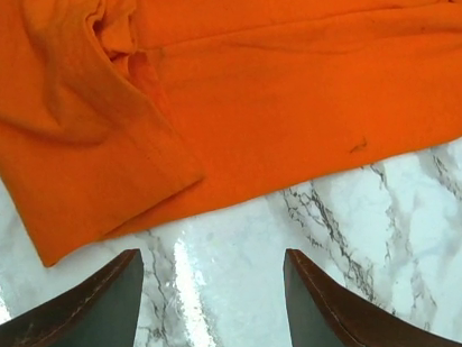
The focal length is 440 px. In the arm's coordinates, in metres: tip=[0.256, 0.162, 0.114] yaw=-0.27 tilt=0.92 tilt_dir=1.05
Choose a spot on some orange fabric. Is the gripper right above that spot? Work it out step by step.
Orange fabric: pixel (155, 76)
Where the gripper would land: (162, 239)
Gap right in the image ~ -0.006 m
Gap up in the image ~ 0.088 m
Image right, in the arm's axes = (cos(yaw), sin(yaw)) = (cos(-0.27), sin(-0.27)) = (0.964, -0.267)
Image up, in the arm's axes = (-sin(yaw), cos(yaw)) = (0.267, 0.964)
Move = gap right * image right + gap up * image up = -0.006 * (0.964, -0.267) + 0.088 * (0.267, 0.964) = (0.018, 0.086) m
Goal = tip + move = (0.256, 0.162) + (0.018, 0.086) = (0.274, 0.248) m
Length of the move = sqrt(0.018**2 + 0.086**2) = 0.088 m
Lined up (within 0.02 m)? 0.088 >= 0.02, so no
